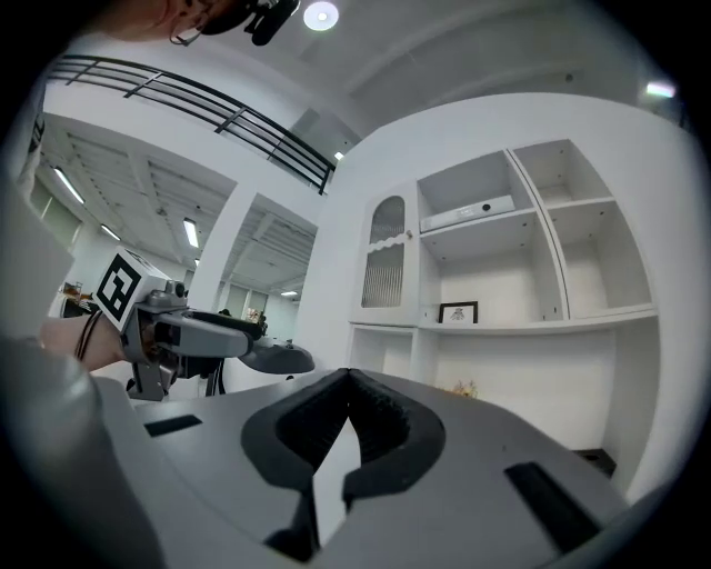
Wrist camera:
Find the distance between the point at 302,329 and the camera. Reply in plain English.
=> Depth: 56.4 inches.
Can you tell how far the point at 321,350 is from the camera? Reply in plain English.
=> About 45.3 inches from the camera.
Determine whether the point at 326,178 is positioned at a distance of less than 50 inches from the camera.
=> no
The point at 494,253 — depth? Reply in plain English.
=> 21.7 inches from the camera.
